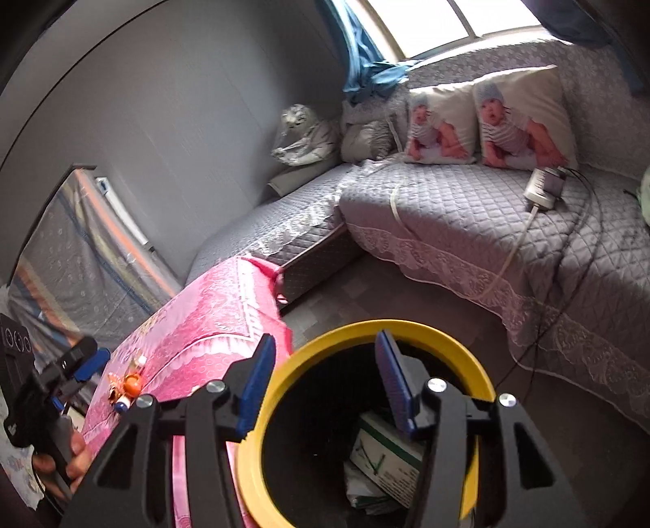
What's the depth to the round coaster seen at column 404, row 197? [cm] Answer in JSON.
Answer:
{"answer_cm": null}
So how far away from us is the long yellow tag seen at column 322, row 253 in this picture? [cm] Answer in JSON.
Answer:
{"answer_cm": null}
